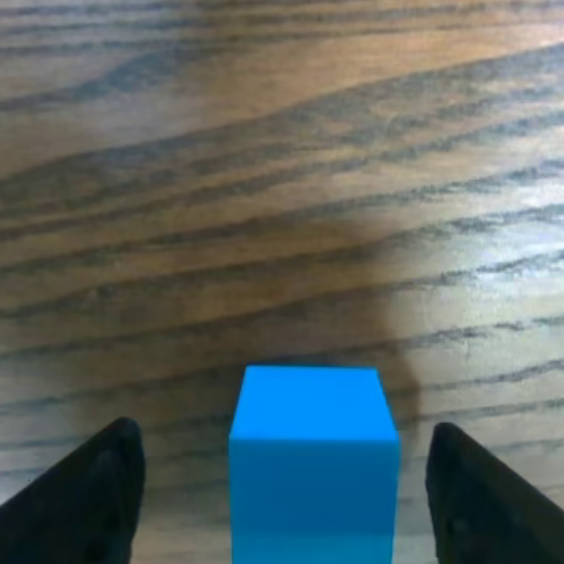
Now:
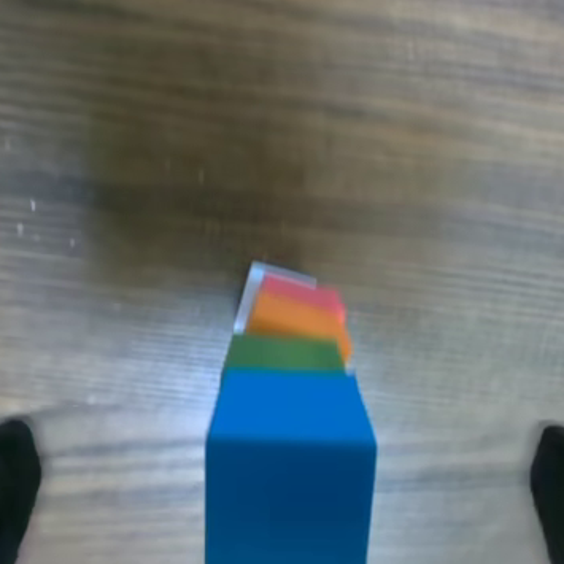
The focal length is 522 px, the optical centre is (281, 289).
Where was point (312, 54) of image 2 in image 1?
out of view
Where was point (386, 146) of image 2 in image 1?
out of view
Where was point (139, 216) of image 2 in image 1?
out of view
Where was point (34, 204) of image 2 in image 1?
out of view
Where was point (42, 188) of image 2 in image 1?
out of view
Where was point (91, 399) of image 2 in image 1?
out of view
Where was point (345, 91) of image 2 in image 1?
out of view
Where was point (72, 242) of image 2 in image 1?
out of view
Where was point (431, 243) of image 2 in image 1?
out of view
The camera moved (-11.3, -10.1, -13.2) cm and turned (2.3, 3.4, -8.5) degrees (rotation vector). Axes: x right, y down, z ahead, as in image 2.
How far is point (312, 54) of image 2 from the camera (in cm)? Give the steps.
In image 1: out of view, so can't triangulate
Estimated depth ≈ 19.0 cm
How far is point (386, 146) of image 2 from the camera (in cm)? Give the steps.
In image 1: out of view, so can't triangulate
Estimated depth ≈ 19.6 cm
